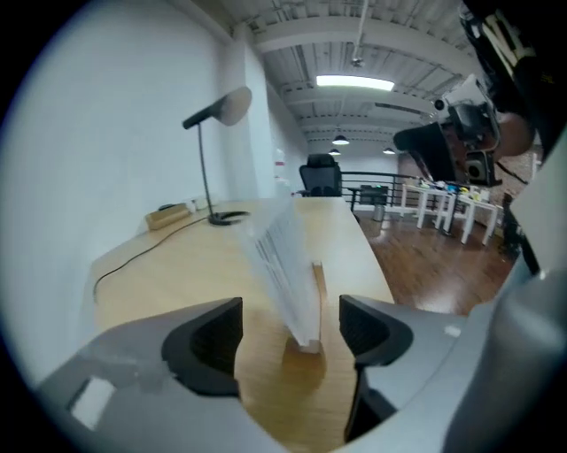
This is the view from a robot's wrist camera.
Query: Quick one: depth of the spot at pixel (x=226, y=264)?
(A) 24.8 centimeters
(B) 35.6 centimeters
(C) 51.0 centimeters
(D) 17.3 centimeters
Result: A
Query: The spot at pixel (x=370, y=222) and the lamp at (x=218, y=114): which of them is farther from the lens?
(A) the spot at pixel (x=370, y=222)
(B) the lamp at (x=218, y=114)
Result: A
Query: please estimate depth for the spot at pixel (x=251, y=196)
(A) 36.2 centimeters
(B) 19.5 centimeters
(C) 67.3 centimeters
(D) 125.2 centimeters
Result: D
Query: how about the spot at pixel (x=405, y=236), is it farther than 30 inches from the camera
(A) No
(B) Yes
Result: B
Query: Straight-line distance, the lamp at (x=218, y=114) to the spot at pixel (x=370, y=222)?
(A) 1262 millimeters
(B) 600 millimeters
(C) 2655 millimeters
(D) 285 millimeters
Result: C
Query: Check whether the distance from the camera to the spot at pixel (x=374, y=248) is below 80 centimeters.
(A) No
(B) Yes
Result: A
